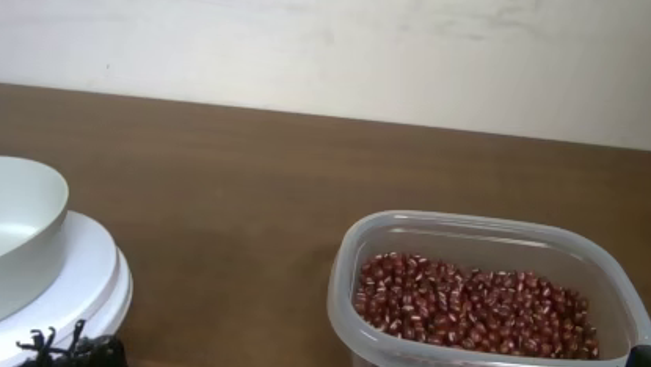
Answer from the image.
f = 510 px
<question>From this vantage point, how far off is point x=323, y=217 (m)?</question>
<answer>Somewhere near 0.441 m.</answer>
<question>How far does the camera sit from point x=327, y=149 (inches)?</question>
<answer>About 21.8 in.</answer>
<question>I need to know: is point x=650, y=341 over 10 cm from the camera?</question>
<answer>Yes.</answer>
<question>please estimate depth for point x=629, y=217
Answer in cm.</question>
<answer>45.8 cm, roughly.</answer>
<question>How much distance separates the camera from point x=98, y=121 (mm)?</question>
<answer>The depth is 585 mm.</answer>
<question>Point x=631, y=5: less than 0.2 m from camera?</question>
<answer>No.</answer>
